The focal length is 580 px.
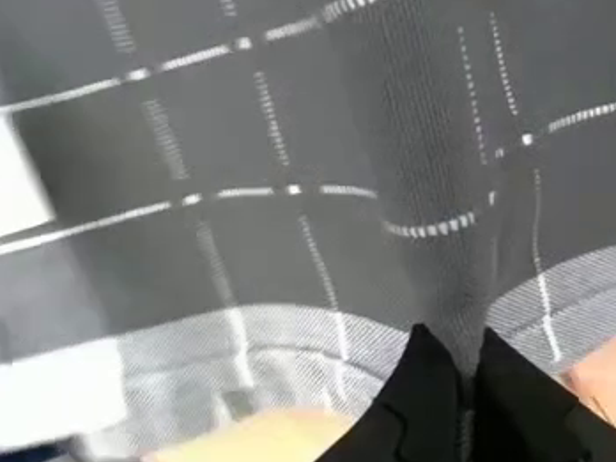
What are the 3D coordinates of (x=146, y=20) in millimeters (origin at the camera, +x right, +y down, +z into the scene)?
(-38, -50, 148)

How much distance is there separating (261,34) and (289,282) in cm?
6.4

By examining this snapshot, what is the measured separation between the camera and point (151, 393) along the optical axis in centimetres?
18.0

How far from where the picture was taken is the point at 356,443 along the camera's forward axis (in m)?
0.062

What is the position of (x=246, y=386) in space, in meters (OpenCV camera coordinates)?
(-0.018, 0.046, 0.174)

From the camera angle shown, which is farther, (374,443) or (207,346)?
(207,346)

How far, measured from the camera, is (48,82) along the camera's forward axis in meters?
0.160

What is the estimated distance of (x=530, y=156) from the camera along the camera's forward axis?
139 millimetres

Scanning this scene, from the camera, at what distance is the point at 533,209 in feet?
0.466

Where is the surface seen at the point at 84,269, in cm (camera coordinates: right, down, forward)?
(-6.2, 1.1, 17.6)

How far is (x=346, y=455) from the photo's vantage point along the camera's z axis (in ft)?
0.195

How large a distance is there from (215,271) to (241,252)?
0.011 m

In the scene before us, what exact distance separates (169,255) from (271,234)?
0.104 ft

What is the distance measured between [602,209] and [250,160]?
0.092 m

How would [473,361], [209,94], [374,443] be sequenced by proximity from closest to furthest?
[374,443]
[473,361]
[209,94]

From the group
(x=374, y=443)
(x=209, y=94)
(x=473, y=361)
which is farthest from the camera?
(x=209, y=94)

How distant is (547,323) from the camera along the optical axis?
0.478ft

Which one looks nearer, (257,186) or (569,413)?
(569,413)

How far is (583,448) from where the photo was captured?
0.056 meters

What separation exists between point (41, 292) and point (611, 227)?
160mm

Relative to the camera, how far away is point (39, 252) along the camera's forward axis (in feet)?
0.576

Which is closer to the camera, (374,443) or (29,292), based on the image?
(374,443)

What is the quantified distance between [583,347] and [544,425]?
0.098m
